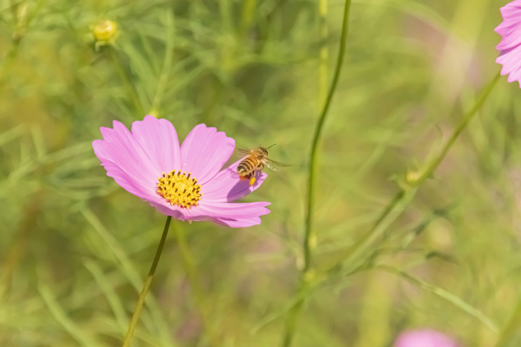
1. Next: overall length of the honey bee near (255, 163). (Unit: metres) Digits only.
0.015
2. What's the depth to the honey bee near (255, 163)? (Unit: metres) Digits only.
0.275
3. Guess the length of the pink cosmos flower near (179, 171). (Unit: metres) Digits only.
0.059
